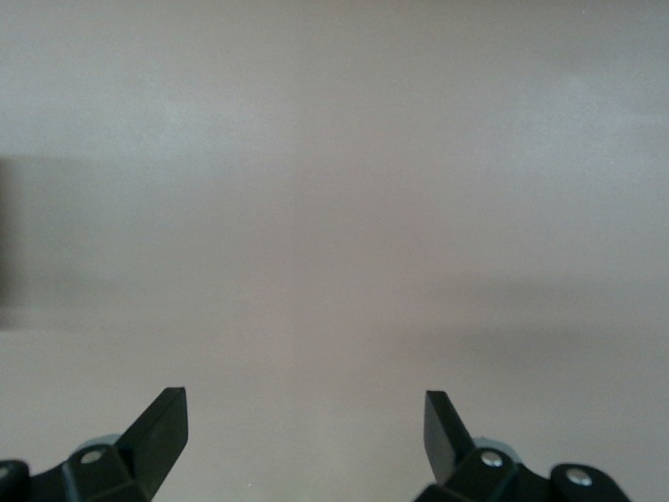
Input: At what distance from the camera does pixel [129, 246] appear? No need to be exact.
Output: Around 572mm.
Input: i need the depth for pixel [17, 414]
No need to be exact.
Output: Around 620mm.
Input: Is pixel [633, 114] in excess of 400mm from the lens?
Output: Yes.
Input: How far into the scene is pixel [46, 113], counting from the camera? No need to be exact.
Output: Around 547mm.
